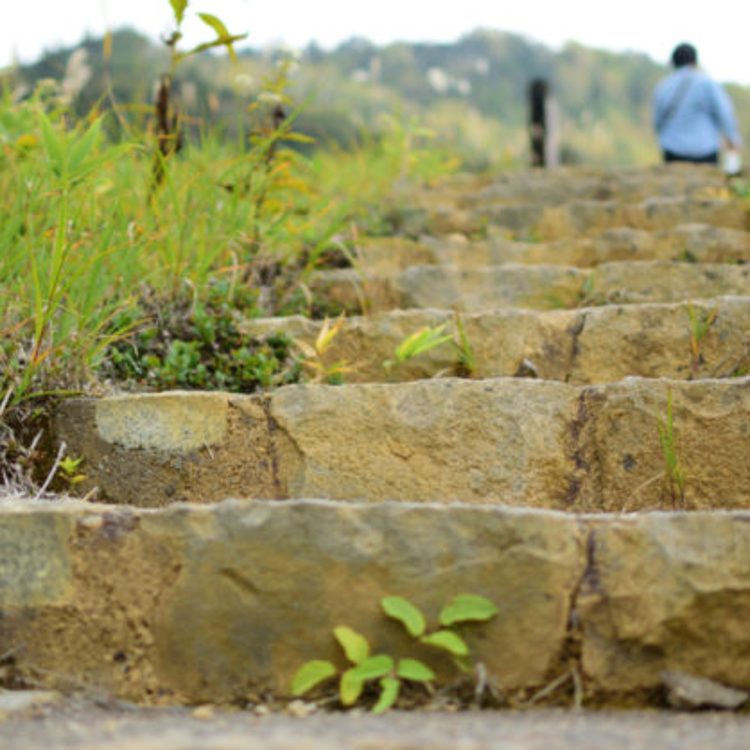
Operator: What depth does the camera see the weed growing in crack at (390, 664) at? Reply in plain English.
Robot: 1090 millimeters.
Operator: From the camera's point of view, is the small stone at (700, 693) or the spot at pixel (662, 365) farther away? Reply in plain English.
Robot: The spot at pixel (662, 365) is further.
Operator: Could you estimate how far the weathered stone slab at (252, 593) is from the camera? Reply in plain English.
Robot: The weathered stone slab at (252, 593) sits about 1132 millimeters away.
